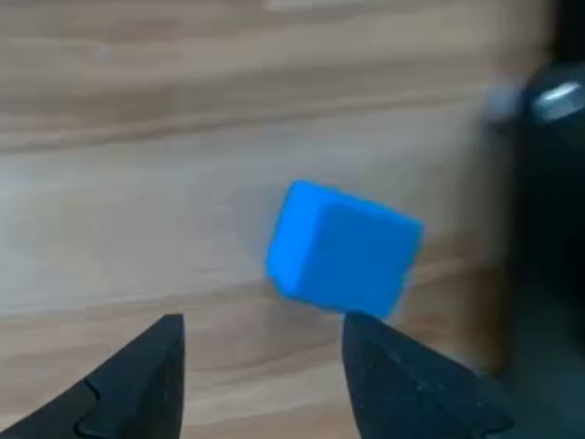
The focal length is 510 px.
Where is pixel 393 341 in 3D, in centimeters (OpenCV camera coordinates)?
(1.7, 2.2, 9.2)

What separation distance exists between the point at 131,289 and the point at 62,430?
0.115m

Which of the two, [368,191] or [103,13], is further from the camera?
[368,191]

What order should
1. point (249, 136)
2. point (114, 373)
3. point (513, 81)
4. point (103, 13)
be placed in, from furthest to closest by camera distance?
point (513, 81), point (249, 136), point (103, 13), point (114, 373)

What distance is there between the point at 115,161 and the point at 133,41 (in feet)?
0.120

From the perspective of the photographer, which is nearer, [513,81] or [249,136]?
[249,136]

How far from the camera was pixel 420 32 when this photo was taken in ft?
0.581

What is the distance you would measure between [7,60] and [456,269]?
0.169 metres

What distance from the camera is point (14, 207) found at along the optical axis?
0.495 feet

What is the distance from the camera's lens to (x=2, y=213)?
15.0 cm

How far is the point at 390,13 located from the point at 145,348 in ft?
0.449

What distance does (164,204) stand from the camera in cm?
16.4

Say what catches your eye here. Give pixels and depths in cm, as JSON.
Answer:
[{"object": "small blue block", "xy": [341, 248], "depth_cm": 15.2}]

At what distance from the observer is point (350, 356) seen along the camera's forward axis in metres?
0.100

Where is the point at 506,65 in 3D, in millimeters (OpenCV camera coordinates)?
(71, -52, 188)

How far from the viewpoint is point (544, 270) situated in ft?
0.605

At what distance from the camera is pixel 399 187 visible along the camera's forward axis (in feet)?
0.614

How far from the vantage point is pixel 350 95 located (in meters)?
0.175
